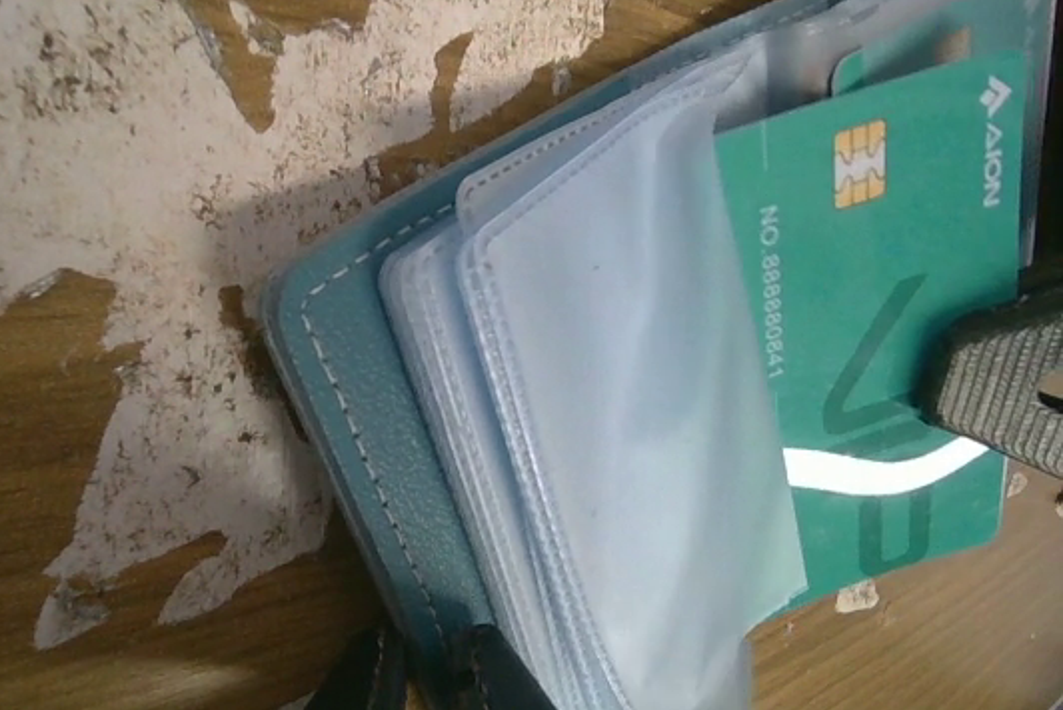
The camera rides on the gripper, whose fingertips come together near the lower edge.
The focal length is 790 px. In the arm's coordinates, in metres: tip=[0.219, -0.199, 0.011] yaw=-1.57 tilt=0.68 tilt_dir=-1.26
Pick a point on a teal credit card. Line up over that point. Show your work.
Teal credit card: at (894, 289)
Where the gripper would land: (426, 675)
Offset right in the picture: about 0.080 m
Offset up in the picture: about 0.042 m
Picture right, in the arm's axes = (cos(yaw), sin(yaw)) = (cos(-1.57), sin(-1.57)) = (0.001, -1.000)
Picture up, in the arm's axes = (-sin(yaw), cos(yaw)) = (1.000, 0.001)
Move = offset right * picture right + offset up * picture up = 0.080 * (0.001, -1.000) + 0.042 * (1.000, 0.001) = (0.042, -0.080) m
Goal = tip + move = (0.219, -0.199) + (0.042, -0.080) = (0.261, -0.279) m
Distance to move = sqrt(0.042^2 + (-0.080)^2) = 0.090 m
Lined up before the move (within 0.02 m)? 0.090 >= 0.02, so no
